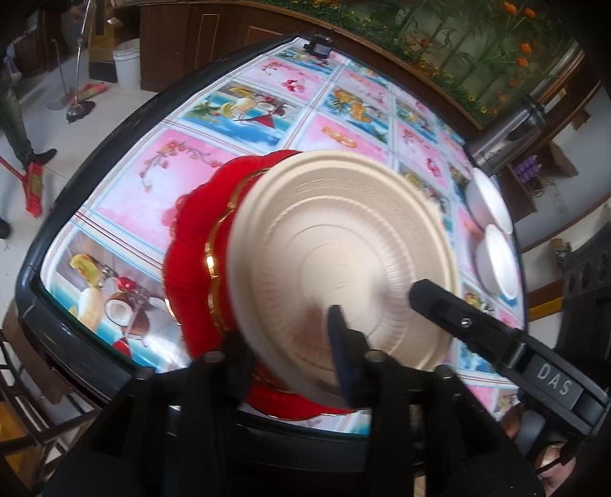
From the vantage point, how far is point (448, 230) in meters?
0.305

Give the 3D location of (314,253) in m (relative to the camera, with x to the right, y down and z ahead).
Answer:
(0.013, 0.002, 0.140)

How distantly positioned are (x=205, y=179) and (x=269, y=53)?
0.379 metres

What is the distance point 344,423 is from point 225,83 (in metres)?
0.438

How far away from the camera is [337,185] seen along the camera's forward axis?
136mm

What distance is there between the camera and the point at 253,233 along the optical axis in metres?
0.106

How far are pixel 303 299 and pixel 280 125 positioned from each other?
234 mm

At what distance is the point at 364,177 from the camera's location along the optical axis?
134mm

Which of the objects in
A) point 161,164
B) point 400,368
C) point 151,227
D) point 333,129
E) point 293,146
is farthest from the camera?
point 333,129

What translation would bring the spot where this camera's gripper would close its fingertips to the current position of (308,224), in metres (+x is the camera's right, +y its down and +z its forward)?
(0.009, -0.050, 0.008)

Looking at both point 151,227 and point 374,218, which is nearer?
point 374,218

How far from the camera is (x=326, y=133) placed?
11.43 inches

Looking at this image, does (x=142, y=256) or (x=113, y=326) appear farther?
(x=142, y=256)

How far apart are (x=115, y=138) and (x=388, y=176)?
0.916ft

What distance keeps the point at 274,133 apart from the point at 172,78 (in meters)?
1.488

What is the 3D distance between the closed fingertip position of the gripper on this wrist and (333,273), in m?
0.034

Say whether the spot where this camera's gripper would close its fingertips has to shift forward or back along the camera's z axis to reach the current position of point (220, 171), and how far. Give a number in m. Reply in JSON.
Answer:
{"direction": "forward", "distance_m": 0.027}

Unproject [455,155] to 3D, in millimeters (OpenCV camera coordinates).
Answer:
(408, -238, 454)

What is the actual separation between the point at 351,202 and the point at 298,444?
18.6cm

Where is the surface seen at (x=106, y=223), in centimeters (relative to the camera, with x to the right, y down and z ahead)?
(-16.3, -2.3, 15.7)

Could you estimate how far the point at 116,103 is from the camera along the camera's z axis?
1.041 meters

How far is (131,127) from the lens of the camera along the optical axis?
20.0cm

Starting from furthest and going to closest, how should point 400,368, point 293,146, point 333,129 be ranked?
point 333,129
point 293,146
point 400,368

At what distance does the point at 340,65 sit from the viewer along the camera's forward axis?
1.456 ft

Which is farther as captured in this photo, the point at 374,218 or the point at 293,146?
the point at 293,146

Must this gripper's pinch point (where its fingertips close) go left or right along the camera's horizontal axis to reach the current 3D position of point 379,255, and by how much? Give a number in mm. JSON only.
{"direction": "right", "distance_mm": 57}

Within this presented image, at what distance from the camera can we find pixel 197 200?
0.146m
